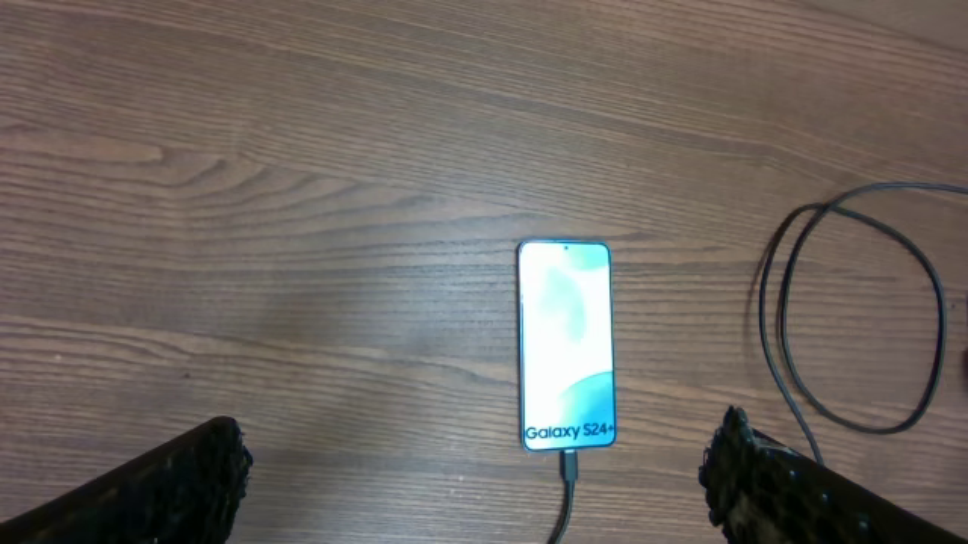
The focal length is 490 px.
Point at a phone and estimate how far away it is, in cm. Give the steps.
Position in the image: (569, 420)
Endpoints: (566, 242), (569, 447)
Size in pixels = sqrt((569 - 566)**2 + (447 - 242)**2) = 205 px
True size ~ 15.5 cm
Depth = focal length * true size / size in pixels = 490 * 15.5 / 205 = 37.0 cm
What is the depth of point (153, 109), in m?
0.334
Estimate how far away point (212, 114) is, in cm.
34.3
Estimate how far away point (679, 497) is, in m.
0.391
